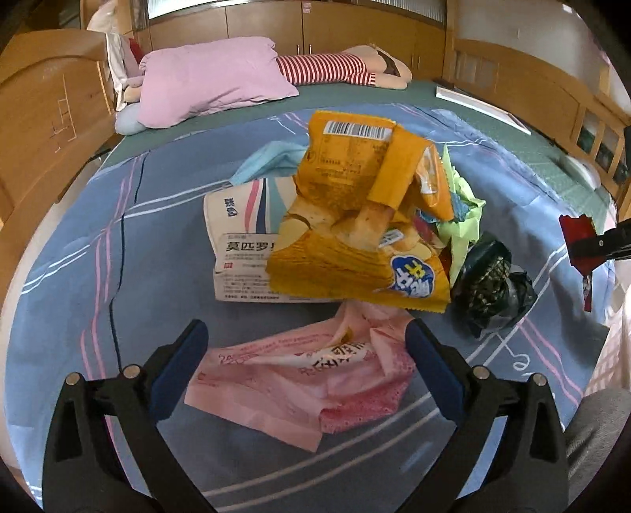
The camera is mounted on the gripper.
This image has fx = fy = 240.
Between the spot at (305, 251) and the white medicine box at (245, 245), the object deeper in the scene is the white medicine box at (245, 245).
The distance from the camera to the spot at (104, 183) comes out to 35 centimeters.
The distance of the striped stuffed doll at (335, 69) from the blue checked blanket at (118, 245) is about 98 centimeters.
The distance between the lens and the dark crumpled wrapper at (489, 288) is 13 centimeters.
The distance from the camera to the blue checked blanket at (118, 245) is 22 centimeters.
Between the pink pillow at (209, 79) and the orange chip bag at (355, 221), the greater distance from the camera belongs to the pink pillow.
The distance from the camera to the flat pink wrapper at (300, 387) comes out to 11 centimeters.
